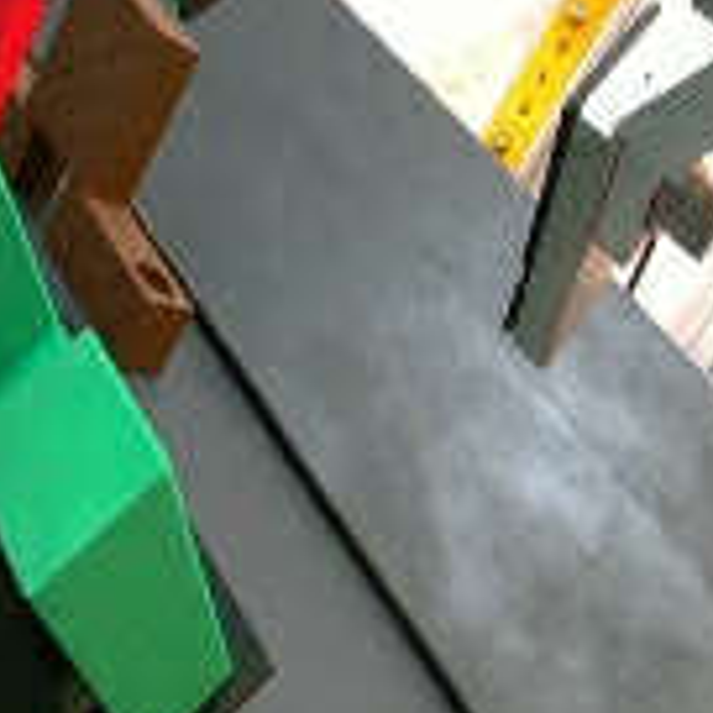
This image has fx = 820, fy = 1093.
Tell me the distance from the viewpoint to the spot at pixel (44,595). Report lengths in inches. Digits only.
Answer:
5.6
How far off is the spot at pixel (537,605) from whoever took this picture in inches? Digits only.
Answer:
15.3
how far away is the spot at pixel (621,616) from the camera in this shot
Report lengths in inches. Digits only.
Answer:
15.3
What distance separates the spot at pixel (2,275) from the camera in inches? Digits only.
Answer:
7.6
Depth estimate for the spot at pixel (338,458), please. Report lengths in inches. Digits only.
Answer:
16.3
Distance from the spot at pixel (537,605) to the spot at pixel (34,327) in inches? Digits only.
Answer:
10.3
